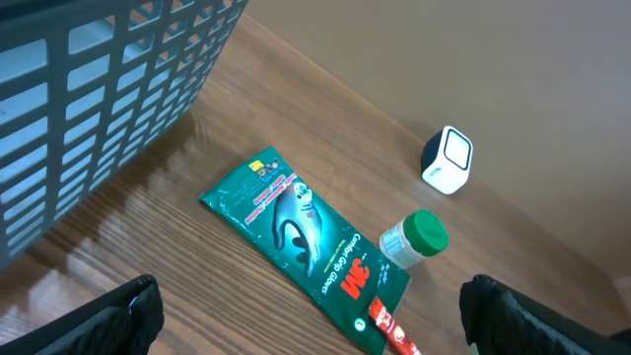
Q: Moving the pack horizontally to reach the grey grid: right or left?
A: left
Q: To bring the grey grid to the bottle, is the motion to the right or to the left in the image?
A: right
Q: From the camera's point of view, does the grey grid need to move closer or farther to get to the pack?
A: farther
